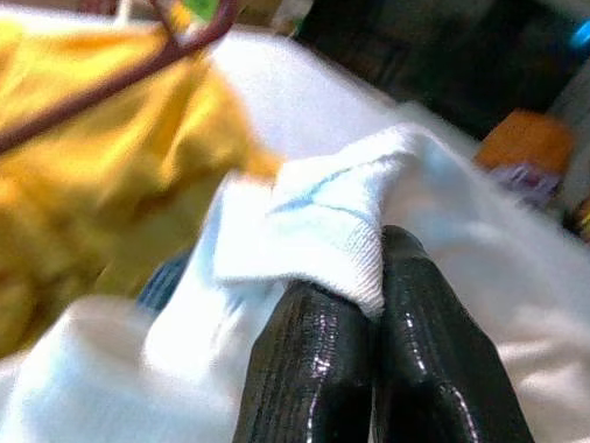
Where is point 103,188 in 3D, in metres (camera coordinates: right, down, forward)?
(-0.082, -0.014, 0.208)

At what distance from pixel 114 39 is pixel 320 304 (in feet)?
0.847

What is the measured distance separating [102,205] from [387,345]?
0.182 m

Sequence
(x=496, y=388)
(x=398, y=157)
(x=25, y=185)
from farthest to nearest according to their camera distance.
(x=25, y=185) > (x=398, y=157) > (x=496, y=388)

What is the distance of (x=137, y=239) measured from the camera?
22.6cm

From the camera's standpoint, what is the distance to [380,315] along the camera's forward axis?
6.9cm

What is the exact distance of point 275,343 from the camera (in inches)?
2.52

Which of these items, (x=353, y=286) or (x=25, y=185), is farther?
(x=25, y=185)

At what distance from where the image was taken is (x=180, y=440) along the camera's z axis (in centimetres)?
9.4

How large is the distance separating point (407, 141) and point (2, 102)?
0.221m

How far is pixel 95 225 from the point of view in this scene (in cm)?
21.9

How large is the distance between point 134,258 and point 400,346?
186 millimetres

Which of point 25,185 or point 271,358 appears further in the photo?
point 25,185

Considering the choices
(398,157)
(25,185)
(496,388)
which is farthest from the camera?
(25,185)

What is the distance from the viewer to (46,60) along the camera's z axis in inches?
9.67

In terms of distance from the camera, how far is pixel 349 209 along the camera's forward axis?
82mm

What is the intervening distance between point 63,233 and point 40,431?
12.4cm

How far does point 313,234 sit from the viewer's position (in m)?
0.080

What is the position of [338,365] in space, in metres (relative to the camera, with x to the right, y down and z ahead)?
(0.006, 0.019, 0.061)

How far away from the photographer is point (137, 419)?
0.098m

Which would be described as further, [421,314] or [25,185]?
[25,185]

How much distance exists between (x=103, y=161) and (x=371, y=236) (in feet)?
0.545

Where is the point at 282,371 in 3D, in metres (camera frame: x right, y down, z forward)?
(-0.002, 0.020, 0.061)
